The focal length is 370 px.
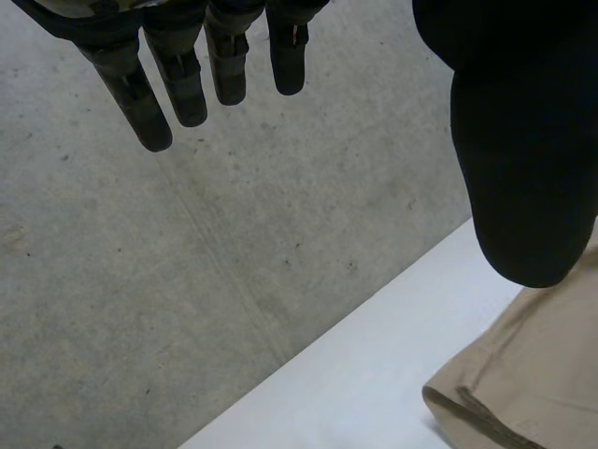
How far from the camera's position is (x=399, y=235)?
0.79m

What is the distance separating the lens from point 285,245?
0.70 metres

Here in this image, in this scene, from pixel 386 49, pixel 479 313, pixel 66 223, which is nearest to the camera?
pixel 479 313

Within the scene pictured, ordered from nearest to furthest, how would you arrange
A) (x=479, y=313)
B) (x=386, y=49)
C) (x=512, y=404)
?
(x=512, y=404) → (x=479, y=313) → (x=386, y=49)

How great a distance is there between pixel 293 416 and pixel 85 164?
503mm

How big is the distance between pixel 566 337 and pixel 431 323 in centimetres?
17.8

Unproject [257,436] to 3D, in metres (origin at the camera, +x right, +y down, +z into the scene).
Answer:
(-0.054, 0.267, 0.466)

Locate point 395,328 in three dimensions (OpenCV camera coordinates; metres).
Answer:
(0.139, 0.147, 0.533)

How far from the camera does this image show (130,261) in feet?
1.96

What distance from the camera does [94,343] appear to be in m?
0.56

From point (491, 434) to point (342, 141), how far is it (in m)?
0.61

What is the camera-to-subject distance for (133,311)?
1.922 ft

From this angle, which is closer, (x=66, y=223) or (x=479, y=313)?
(x=479, y=313)

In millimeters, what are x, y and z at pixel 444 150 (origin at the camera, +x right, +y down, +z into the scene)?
(347, -186, 879)

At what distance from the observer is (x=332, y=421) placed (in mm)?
403

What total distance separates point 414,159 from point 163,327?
24.87 inches

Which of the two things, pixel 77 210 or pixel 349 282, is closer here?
pixel 77 210

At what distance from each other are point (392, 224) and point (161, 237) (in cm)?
46.8

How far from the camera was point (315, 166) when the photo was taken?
0.75m

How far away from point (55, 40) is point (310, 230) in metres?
0.55

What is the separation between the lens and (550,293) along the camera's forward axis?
37.9 centimetres

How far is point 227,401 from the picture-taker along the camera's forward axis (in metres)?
0.61
